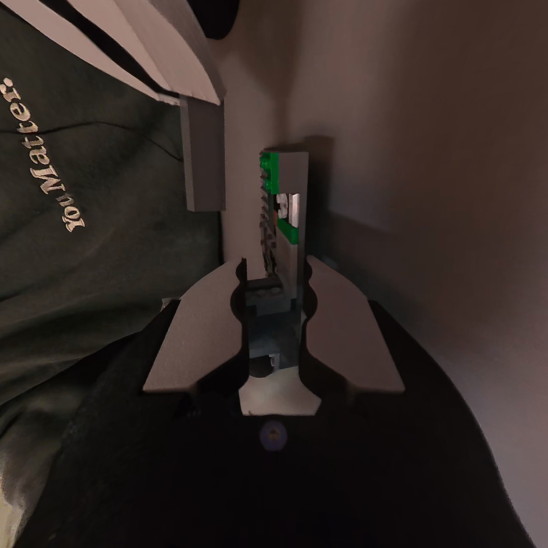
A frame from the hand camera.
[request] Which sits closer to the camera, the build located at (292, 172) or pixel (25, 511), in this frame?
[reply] The build located at (292, 172)
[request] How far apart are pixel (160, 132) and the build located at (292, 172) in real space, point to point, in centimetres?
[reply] Roughly 20.1 centimetres
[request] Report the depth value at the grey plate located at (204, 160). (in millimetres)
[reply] Roughly 98 millimetres
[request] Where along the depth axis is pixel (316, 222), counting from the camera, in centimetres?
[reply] Roughly 15.0 centimetres
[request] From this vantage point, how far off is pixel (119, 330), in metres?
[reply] Roughly 0.305 metres
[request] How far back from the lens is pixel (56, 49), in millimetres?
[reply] Roughly 186 millimetres
